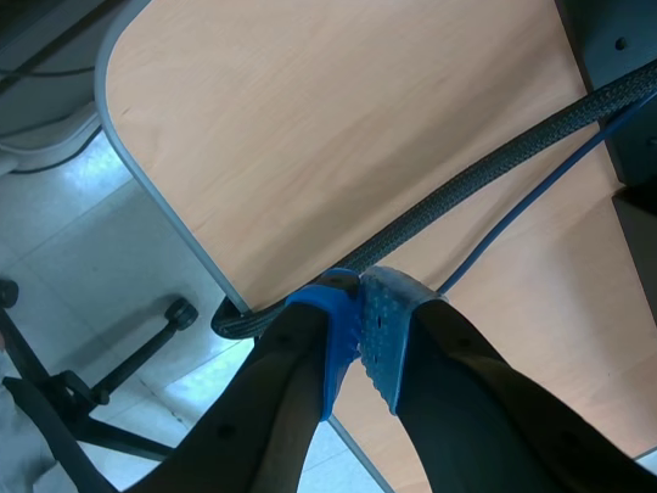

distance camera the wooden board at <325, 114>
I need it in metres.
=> 0.270m.
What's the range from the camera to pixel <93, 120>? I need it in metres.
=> 0.956m.
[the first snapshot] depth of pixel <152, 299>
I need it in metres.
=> 1.103m.
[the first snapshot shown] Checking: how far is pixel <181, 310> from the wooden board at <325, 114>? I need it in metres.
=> 0.887m.
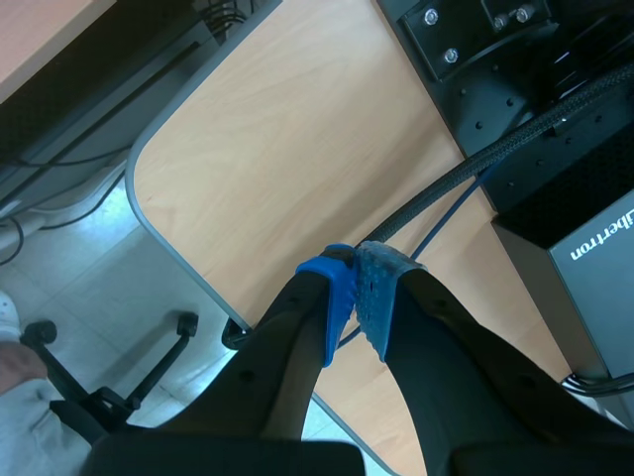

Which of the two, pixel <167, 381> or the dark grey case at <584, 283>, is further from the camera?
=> Pixel <167, 381>.
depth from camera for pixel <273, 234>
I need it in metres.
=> 0.325m.
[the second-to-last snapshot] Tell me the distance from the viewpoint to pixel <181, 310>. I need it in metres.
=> 1.063m.
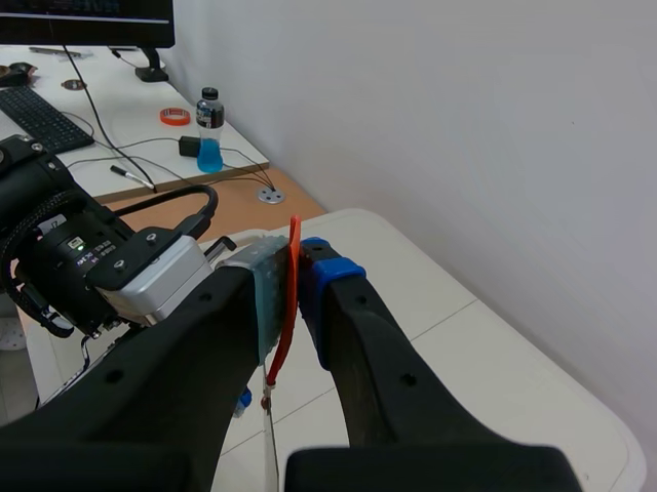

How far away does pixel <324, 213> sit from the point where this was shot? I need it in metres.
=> 1.072m.
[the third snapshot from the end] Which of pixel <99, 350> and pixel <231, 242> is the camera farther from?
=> Pixel <99, 350>.
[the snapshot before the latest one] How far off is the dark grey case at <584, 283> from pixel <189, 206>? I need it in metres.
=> 0.310m.
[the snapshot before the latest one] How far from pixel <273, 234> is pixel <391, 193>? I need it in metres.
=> 0.104m.
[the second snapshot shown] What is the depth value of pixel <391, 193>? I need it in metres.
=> 0.327m.
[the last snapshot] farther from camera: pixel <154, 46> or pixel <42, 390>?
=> Pixel <154, 46>.
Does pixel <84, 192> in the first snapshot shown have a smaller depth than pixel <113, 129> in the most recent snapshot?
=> Yes.
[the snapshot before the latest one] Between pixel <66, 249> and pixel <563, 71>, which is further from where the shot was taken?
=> Pixel <66, 249>.
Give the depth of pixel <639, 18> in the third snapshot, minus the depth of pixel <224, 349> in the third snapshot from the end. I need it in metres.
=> -0.684m.
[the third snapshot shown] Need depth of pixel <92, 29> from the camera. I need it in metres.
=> 1.160m.
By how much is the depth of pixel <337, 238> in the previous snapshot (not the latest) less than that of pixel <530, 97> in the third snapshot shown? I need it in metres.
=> 0.263m.
